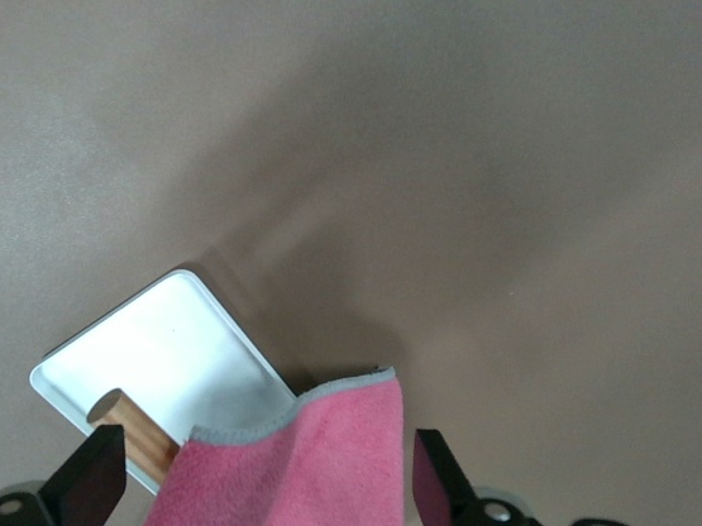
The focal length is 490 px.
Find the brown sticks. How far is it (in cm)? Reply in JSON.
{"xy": [134, 429], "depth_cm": 16.5}
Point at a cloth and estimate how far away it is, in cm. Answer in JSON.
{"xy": [297, 482], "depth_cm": 21.1}
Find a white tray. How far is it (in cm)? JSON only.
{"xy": [165, 357], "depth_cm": 27.0}
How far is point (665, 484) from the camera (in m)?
0.386
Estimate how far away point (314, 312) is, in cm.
27.9
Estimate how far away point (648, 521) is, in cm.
40.0
